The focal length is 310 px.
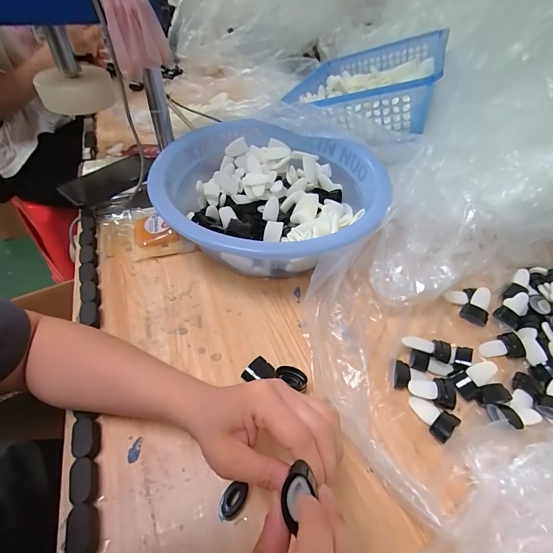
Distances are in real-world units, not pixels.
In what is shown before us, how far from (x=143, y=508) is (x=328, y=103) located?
23.99 inches

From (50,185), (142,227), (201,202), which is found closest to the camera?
(142,227)

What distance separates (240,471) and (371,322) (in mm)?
252

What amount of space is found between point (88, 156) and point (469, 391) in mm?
792

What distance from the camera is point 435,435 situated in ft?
1.077

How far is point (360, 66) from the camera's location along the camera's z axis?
879mm

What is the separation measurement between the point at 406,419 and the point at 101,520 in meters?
0.306

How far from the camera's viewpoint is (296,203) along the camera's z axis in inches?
21.30

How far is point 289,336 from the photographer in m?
0.409

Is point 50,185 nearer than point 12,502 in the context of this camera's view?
No

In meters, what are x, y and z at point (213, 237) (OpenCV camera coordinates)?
(-0.074, -0.045, 0.366)

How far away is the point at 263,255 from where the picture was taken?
359mm

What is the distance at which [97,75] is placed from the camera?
1.534ft

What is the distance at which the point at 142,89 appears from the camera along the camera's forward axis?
90.0cm

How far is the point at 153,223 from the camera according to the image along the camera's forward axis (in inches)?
19.39

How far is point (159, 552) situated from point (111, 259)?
1.239 ft

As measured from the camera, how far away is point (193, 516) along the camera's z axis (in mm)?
281

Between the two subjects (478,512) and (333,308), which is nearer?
(478,512)

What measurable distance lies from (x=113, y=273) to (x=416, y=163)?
1.491 ft

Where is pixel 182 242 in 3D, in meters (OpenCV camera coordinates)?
(-0.143, -0.052, 0.479)

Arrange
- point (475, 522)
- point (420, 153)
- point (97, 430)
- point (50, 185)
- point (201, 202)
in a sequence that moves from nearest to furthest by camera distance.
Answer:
point (475, 522), point (97, 430), point (420, 153), point (201, 202), point (50, 185)

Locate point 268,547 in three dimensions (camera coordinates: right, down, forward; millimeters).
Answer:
(-4, 142, 164)

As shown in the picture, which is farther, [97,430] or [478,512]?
[97,430]
